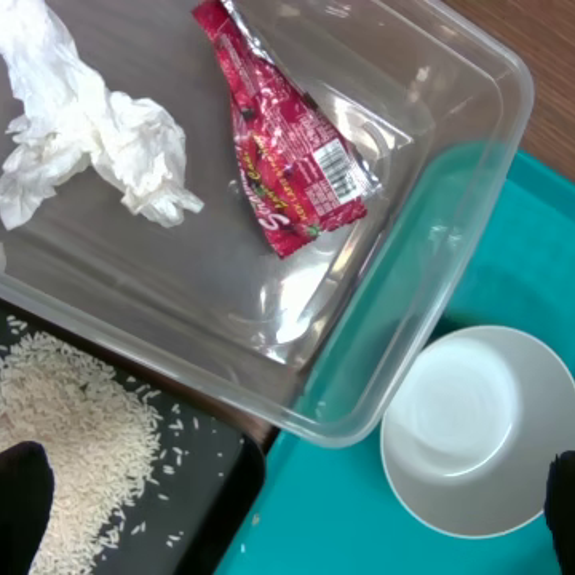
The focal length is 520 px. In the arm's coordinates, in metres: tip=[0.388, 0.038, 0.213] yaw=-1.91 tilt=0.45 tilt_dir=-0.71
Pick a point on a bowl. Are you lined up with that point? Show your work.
Bowl: at (483, 420)
Where the gripper would land: (236, 331)
Gap right in the picture ≈ 0.157 m
Gap up in the picture ≈ -0.059 m
Picture right, in the arm's axes = (cos(yaw), sin(yaw)) = (cos(-1.91), sin(-1.91)) = (-0.333, -0.943)
Picture up, in the arm's axes = (-sin(yaw), cos(yaw)) = (0.943, -0.333)
Move = gap right × picture right + gap up × picture up = 0.157 × (-0.333, -0.943) + (-0.059) × (0.943, -0.333) = (-0.108, -0.128) m
Goal = tip + move = (0.388, 0.038) + (-0.108, -0.128) = (0.280, -0.090) m
Length of the move = √((-0.108)² + (-0.128)²) = 0.167 m
Lined up (within 0.02 m)? 0.167 ≥ 0.02, so no
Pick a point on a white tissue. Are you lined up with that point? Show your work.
White tissue: at (85, 126)
Where the gripper would land: (236, 331)
Gap right in the picture ≈ -0.072 m
Gap up in the picture ≈ 0.102 m
Picture right, in the arm's axes = (cos(yaw), sin(yaw)) = (cos(-1.91), sin(-1.91)) = (-0.333, -0.943)
Picture up, in the arm's axes = (-sin(yaw), cos(yaw)) = (0.943, -0.333)
Move = gap right × picture right + gap up × picture up = -0.072 × (-0.333, -0.943) + 0.102 × (0.943, -0.333) = (0.120, 0.034) m
Goal = tip + move = (0.388, 0.038) + (0.120, 0.034) = (0.508, 0.072) m
Length of the move = √(0.120² + 0.034²) = 0.125 m
Lined up (within 0.02 m)? 0.125 ≥ 0.02, so no
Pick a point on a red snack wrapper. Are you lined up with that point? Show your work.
Red snack wrapper: at (305, 176)
Where the gripper would land: (236, 331)
Gap right in the picture ≈ 0.036 m
Gap up in the picture ≈ 0.088 m
Picture right, in the arm's axes = (cos(yaw), sin(yaw)) = (cos(-1.91), sin(-1.91)) = (-0.333, -0.943)
Picture up, in the arm's axes = (-sin(yaw), cos(yaw)) = (0.943, -0.333)
Move = gap right × picture right + gap up × picture up = 0.036 × (-0.333, -0.943) + 0.088 × (0.943, -0.333) = (0.071, -0.063) m
Goal = tip + move = (0.388, 0.038) + (0.071, -0.063) = (0.459, -0.025) m
Length of the move = √(0.071² + (-0.063)²) = 0.095 m
Lined up (within 0.02 m)? 0.095 ≥ 0.02, so no
